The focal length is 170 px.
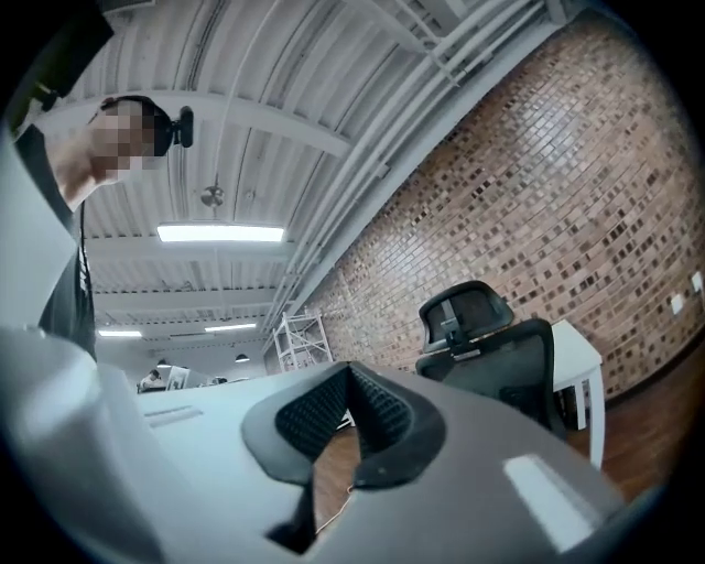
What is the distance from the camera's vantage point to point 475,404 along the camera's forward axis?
0.050 meters

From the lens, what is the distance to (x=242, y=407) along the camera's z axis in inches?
2.00

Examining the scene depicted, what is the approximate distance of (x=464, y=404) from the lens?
0.170 ft

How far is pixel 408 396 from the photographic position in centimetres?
6.4

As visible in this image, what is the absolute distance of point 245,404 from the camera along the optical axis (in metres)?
0.053

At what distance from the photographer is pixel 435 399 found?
0.059 meters
